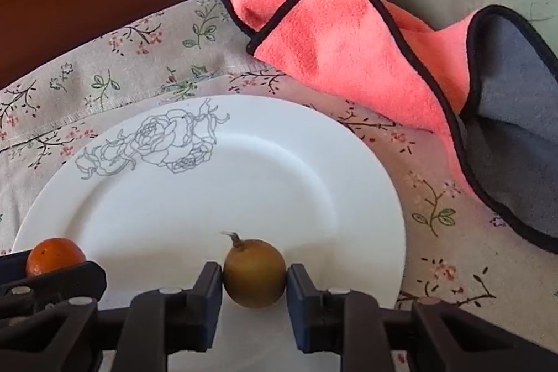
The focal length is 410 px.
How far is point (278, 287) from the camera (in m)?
0.14
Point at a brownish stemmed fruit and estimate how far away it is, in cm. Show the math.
Location: (254, 273)
Edge pixels: (253, 308), (256, 239)
Size in pixels = √((256 − 253)² + (308 − 239)²) = 69 px
Actual size ≈ 2.5 cm
Depth = focal length × actual size ÷ size in pixels = 410 × 2.5 ÷ 69 = 14.9 cm
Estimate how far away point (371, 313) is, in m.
0.09
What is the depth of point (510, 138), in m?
0.19
